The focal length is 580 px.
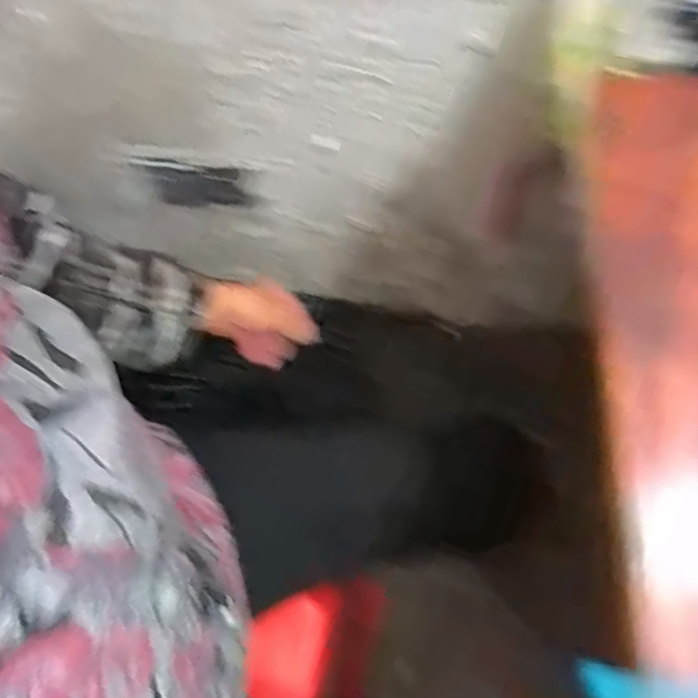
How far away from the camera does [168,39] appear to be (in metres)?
0.747

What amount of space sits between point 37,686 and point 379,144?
0.752 meters

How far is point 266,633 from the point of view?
0.521 m

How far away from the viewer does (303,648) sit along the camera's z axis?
545mm

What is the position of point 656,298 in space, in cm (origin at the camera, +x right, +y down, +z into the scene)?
(19.1, -3.2, 36.1)

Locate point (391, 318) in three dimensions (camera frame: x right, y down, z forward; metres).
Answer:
(0.091, -0.063, 1.226)

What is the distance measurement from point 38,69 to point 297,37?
351 millimetres

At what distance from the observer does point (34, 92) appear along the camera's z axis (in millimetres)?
790

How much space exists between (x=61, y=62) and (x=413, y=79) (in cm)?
46.5

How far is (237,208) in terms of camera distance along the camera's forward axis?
1025 millimetres

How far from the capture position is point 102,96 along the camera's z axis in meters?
0.810

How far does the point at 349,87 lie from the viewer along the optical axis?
0.765 meters

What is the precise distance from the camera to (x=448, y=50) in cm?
68.6

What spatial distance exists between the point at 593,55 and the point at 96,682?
0.565 meters

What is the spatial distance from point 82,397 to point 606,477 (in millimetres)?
253

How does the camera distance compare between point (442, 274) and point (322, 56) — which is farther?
point (442, 274)

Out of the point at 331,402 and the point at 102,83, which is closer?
the point at 331,402

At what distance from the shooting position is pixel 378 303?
124.4cm

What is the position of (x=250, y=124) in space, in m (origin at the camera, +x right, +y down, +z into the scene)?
(-0.142, -0.324, 0.839)

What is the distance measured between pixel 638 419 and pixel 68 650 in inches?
11.54

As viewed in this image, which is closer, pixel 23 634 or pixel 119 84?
pixel 23 634

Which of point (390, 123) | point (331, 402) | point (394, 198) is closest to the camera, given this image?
point (331, 402)

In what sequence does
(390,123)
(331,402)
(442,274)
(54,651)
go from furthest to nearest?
(442,274), (390,123), (331,402), (54,651)
